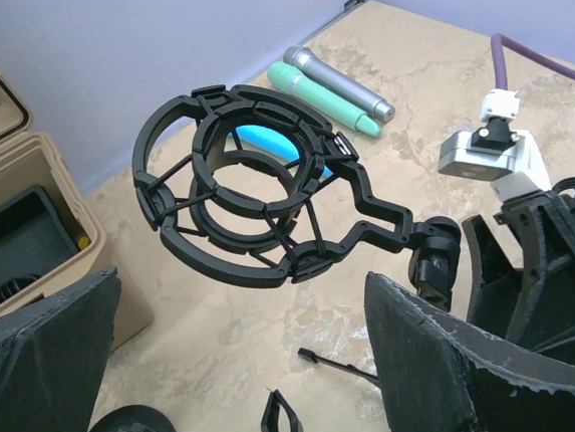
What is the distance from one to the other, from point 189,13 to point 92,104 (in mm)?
205

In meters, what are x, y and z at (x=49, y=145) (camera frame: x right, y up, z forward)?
(-0.278, 0.083, 0.486)

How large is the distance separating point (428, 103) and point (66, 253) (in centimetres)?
55.8

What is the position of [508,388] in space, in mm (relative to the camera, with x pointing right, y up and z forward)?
(32, -25, 64)

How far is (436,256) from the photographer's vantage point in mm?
178

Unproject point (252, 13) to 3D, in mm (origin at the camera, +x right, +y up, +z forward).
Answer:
(-62, 352, 739)

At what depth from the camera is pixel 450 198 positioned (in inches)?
22.01

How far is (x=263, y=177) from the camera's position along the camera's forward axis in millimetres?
633

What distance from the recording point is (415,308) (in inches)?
4.27

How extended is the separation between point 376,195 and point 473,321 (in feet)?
0.91

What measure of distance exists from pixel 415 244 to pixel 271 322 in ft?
1.12

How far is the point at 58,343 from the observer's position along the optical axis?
0.10 metres

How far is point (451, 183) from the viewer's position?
572 mm

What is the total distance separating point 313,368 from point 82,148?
0.48 meters

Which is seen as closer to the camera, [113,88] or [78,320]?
[78,320]

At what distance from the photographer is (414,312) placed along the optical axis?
10.5cm

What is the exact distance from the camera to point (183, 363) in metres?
0.48

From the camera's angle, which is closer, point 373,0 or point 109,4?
point 109,4

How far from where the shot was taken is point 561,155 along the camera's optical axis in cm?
57.0

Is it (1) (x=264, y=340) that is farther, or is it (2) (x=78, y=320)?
(1) (x=264, y=340)

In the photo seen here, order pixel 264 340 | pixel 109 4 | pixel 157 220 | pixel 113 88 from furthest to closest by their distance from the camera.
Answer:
pixel 113 88, pixel 109 4, pixel 264 340, pixel 157 220

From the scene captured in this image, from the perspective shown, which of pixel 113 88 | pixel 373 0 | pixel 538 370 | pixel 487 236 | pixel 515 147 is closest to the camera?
pixel 538 370

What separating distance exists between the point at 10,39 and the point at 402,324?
23.43 inches
